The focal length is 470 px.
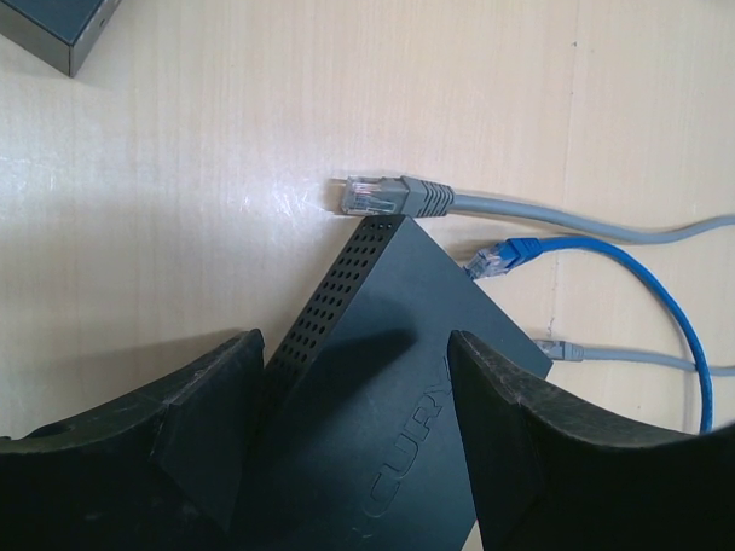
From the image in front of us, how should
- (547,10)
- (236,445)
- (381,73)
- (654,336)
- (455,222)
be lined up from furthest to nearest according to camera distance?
(654,336)
(547,10)
(455,222)
(381,73)
(236,445)

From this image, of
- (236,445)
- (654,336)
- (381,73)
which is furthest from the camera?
(654,336)

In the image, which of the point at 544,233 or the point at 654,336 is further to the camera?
the point at 654,336

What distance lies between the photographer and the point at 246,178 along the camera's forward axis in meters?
0.147

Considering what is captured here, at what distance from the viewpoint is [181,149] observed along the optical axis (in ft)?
0.447

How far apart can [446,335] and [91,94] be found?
4.97 inches

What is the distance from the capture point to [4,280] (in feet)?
0.382

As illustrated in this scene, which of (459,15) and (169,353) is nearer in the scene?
(169,353)

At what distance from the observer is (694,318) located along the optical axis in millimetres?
314

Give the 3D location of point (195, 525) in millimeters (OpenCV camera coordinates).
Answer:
(-35, 51, 95)

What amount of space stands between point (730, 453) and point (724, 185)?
1.205 ft

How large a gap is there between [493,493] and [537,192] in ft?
0.517

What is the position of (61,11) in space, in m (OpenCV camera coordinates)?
(-0.063, -0.054, 0.099)

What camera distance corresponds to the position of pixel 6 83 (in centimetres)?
11.4

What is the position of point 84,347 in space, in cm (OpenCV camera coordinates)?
(-7.6, 1.9, 12.6)

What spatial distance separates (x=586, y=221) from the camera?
236 mm

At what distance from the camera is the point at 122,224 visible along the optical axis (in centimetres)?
12.9

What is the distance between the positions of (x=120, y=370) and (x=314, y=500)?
6.8cm

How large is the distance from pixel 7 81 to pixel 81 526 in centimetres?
10.7

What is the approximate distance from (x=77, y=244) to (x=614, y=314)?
25.7 cm

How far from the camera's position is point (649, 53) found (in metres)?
0.261

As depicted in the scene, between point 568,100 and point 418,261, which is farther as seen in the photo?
point 568,100

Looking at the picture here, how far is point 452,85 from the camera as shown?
0.616 feet
